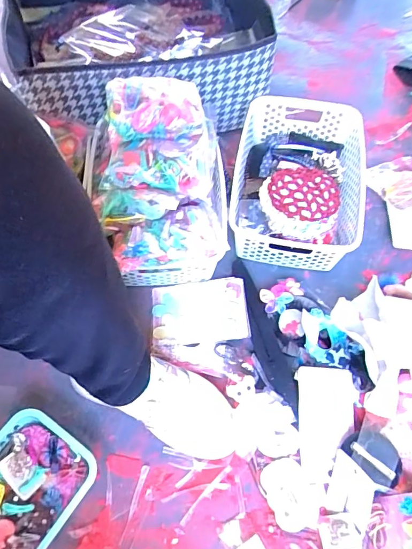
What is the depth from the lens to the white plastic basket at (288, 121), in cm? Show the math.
Opposite edges: (295, 97), (295, 268)
Actual span across the line of sight ≈ 27.2 cm
Span in pixels = 268 - 97 = 171 px
Focal length ≈ 410 px
Distance = focal length × actual span / span in pixels = 410 × 27.2 / 171 = 65.2 cm
